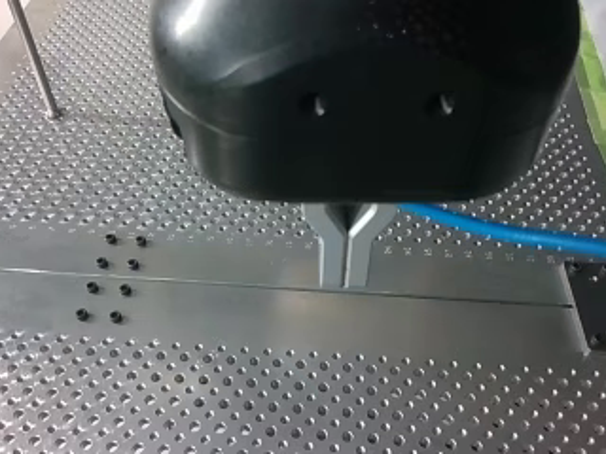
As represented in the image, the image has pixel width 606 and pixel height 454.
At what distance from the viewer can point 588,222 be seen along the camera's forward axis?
60.7cm

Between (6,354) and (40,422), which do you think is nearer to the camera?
(40,422)

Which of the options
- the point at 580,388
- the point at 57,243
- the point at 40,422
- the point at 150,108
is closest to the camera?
the point at 40,422

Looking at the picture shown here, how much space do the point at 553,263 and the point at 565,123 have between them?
23.4cm

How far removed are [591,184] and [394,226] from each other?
0.770ft

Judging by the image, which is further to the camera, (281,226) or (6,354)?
(281,226)

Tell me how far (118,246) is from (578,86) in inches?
24.41

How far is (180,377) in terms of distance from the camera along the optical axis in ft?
1.574

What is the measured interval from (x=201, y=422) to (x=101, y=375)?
0.097 metres

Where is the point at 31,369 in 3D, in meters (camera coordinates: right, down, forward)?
(-0.227, 0.119, 0.478)

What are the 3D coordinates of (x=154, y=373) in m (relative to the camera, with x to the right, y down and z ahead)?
(-0.125, 0.123, 0.479)

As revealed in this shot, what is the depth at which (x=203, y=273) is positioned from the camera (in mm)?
551

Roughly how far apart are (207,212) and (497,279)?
29.9 centimetres

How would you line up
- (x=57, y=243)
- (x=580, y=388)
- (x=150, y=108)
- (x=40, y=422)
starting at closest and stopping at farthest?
(x=40, y=422), (x=580, y=388), (x=57, y=243), (x=150, y=108)

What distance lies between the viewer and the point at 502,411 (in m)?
0.463

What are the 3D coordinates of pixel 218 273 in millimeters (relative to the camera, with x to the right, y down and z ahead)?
(-81, 45, 551)

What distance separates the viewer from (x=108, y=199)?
61.4 centimetres

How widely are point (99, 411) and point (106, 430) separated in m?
0.018

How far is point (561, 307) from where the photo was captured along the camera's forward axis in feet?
1.755

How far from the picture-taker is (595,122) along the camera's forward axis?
72.2 cm

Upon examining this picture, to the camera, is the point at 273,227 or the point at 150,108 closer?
the point at 273,227

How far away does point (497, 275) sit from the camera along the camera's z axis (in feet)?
1.830

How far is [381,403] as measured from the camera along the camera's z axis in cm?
46.8
